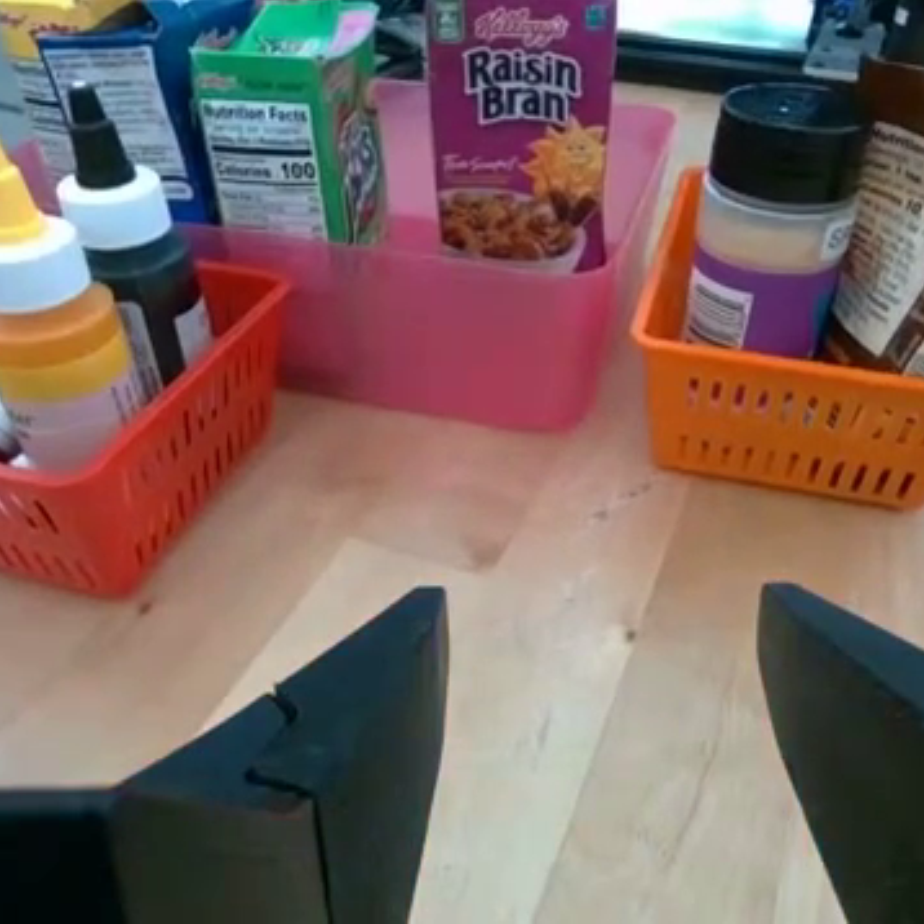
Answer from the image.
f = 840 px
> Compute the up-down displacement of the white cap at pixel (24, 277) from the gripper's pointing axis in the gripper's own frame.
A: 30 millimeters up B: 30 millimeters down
A
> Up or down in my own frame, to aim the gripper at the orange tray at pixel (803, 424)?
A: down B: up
A
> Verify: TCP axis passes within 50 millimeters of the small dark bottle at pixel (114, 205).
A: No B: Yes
A
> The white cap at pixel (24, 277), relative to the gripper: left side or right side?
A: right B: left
B
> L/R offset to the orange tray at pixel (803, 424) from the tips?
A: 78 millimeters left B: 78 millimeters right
B
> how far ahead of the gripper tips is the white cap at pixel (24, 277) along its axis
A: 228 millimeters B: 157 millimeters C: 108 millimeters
C
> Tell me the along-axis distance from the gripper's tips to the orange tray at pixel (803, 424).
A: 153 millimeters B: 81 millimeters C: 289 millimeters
A
